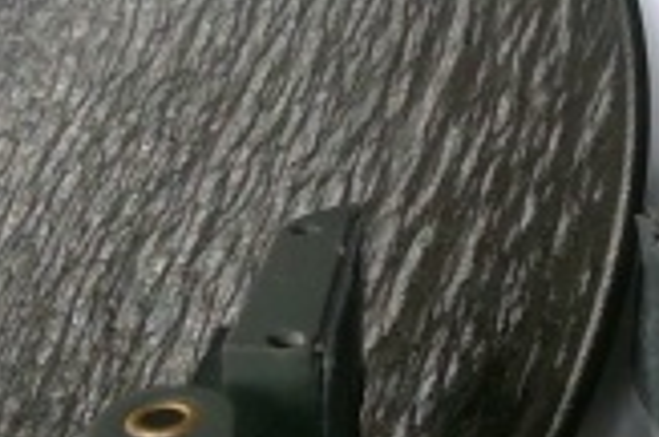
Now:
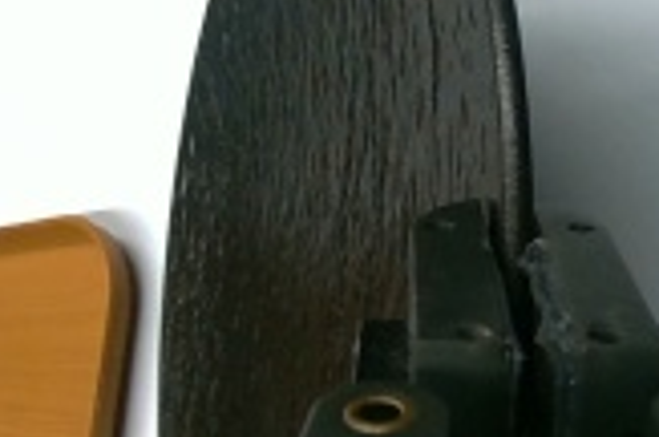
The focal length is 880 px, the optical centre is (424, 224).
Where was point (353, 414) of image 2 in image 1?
on the gripper
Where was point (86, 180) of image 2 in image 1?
out of view
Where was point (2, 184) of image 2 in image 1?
out of view
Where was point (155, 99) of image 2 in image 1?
out of view
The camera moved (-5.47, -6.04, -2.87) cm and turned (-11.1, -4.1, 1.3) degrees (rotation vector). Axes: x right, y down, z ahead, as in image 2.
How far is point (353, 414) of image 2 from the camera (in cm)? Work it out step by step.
In image 1: it moves with the camera, so can't triangulate
Depth by eye ~ 7.3 cm
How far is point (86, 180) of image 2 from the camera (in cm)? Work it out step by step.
In image 1: out of view, so can't triangulate
Depth by eye ~ 32.2 cm
